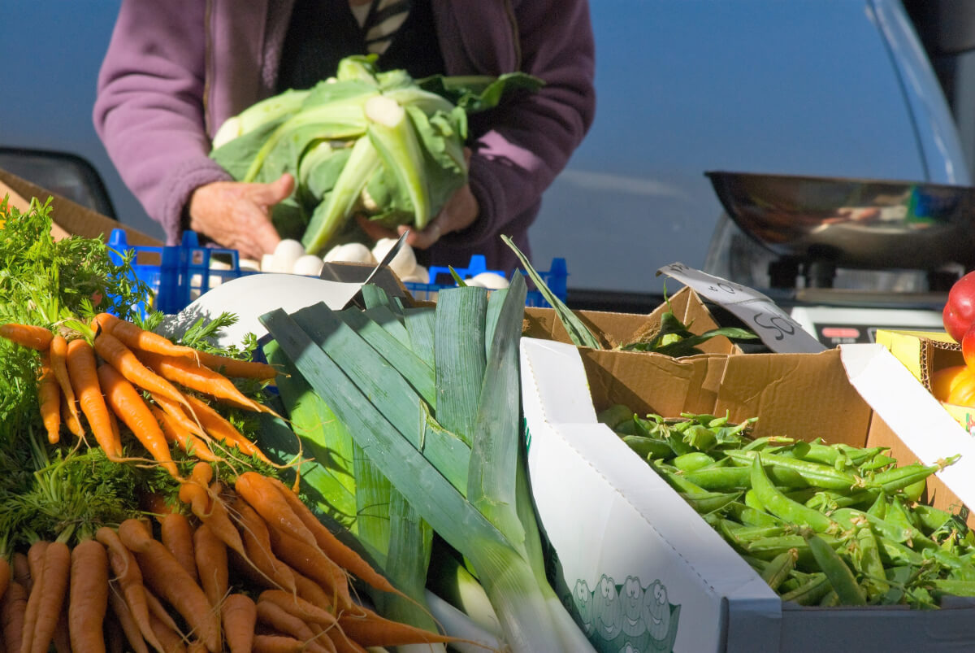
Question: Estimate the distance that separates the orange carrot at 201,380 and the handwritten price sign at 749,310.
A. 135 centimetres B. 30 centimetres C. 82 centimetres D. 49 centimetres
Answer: D. 49 centimetres

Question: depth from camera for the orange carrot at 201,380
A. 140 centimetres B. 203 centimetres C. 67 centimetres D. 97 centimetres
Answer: D. 97 centimetres

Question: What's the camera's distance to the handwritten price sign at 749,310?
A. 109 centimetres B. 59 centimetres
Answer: A. 109 centimetres

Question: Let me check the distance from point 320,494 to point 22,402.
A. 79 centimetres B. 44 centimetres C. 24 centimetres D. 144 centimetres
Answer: C. 24 centimetres

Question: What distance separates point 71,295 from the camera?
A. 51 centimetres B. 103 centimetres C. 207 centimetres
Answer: B. 103 centimetres

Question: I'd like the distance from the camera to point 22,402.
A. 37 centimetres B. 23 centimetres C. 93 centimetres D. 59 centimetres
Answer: C. 93 centimetres

